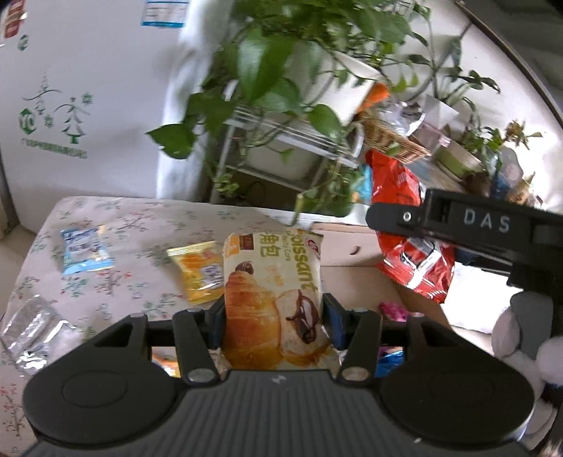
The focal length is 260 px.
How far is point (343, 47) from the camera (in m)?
0.28
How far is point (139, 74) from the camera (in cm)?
26.8
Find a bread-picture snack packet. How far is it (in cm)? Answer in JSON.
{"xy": [272, 272], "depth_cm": 12.7}
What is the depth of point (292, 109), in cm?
29.9
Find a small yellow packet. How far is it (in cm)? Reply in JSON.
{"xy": [200, 262], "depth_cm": 32.5}
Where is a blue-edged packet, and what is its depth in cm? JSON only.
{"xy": [87, 252], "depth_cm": 26.5}
